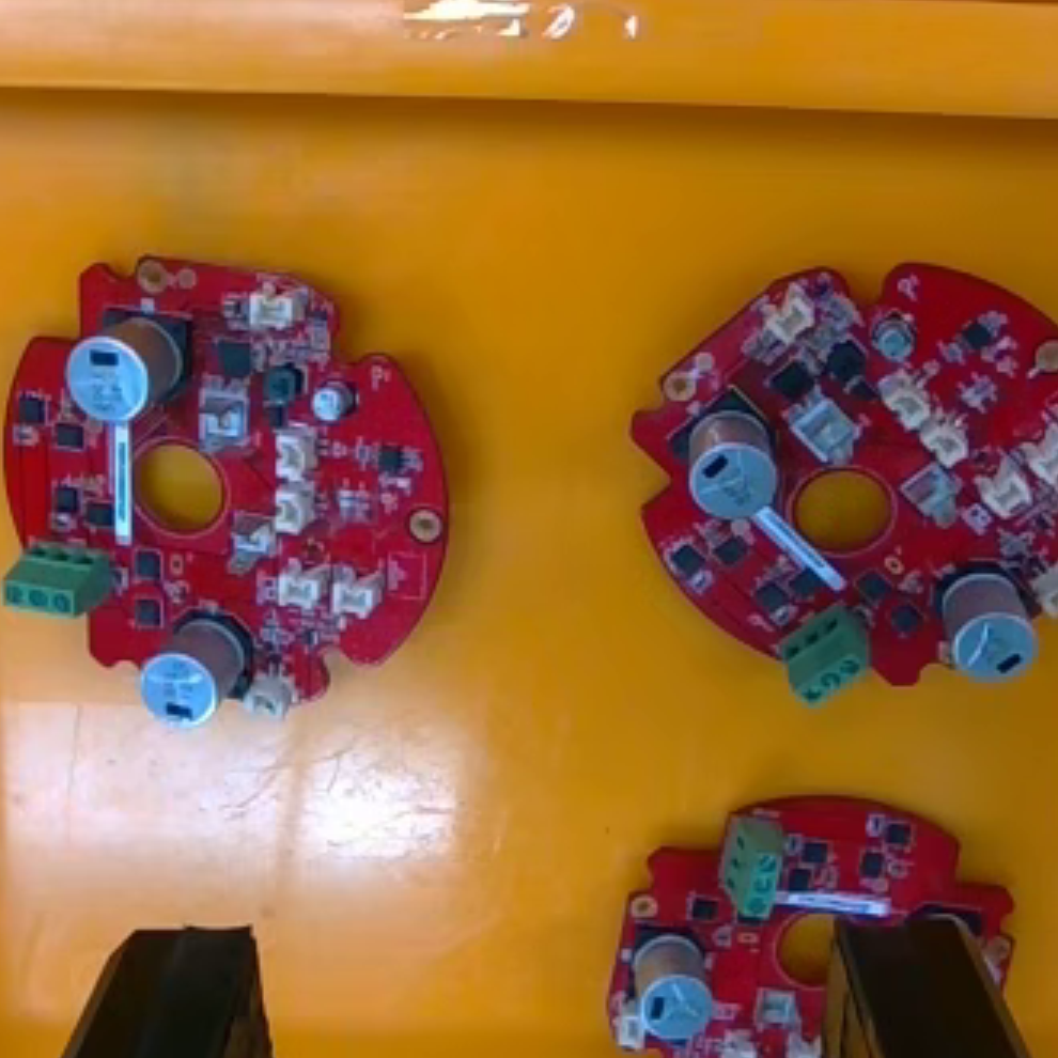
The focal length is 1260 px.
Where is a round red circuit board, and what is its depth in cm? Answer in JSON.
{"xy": [328, 504], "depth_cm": 24.4}
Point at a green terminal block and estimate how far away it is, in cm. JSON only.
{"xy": [825, 652], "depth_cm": 25.4}
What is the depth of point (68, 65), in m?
0.17
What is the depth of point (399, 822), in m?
0.28
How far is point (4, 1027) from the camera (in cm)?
30.4
